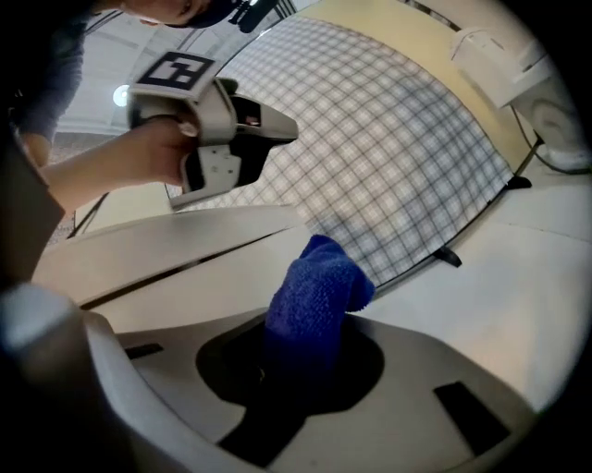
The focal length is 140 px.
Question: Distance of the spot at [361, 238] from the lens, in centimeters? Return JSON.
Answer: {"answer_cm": 47.7}

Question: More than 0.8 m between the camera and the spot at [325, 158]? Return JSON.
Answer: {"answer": false}

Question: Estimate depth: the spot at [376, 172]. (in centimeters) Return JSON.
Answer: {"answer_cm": 41.9}

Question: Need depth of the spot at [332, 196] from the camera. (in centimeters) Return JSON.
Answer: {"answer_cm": 48.8}

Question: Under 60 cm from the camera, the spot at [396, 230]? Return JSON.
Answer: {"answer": true}

